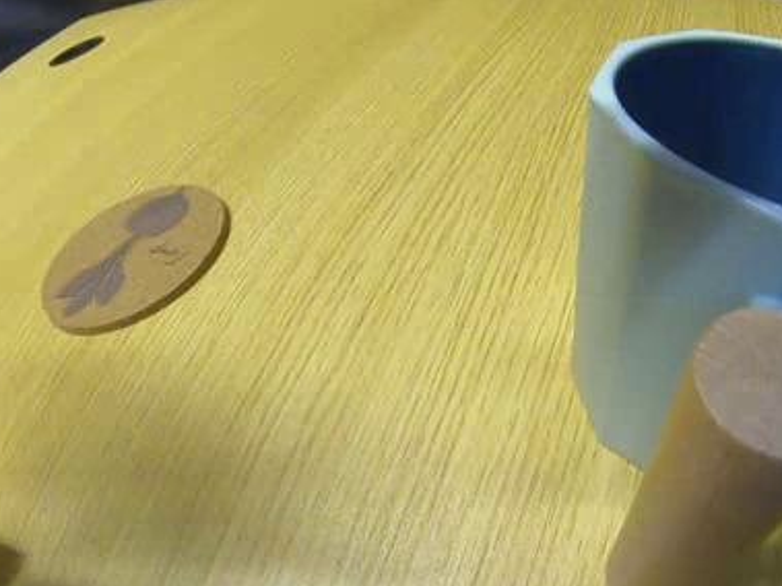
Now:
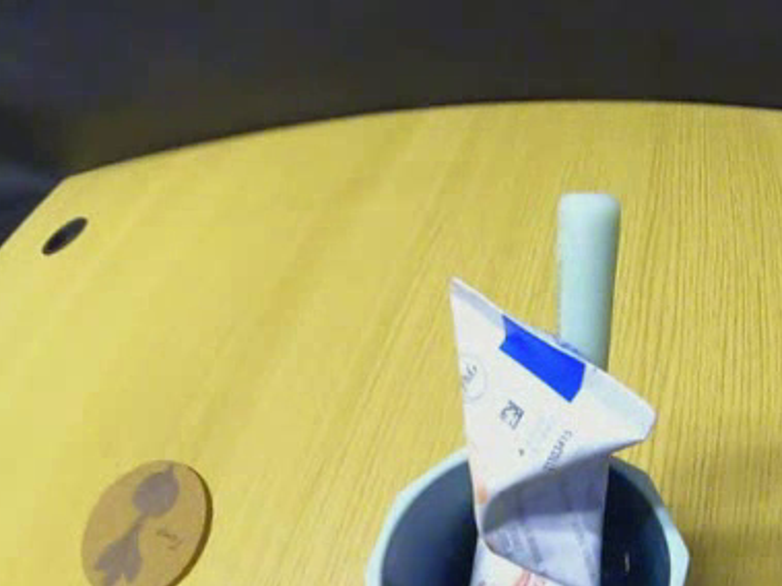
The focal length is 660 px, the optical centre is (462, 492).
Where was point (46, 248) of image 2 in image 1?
[53, 61]
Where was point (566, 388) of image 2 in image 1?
moved
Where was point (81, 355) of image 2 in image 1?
[79, 133]
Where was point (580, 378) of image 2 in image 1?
moved
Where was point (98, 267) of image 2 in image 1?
[104, 72]
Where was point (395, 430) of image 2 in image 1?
[471, 170]
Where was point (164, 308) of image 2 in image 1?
[187, 88]
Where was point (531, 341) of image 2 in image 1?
moved
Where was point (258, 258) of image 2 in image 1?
[305, 49]
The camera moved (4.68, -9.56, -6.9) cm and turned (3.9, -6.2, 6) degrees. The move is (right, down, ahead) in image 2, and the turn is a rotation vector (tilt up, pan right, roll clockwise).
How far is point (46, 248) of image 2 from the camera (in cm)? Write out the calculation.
In image 1: (53, 61)
Lens distortion: too large to triangulate
Estimated depth ≈ 52.7 cm
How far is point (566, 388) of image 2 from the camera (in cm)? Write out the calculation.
In image 1: it moved, so can't triangulate
Estimated depth ≈ 11.3 cm
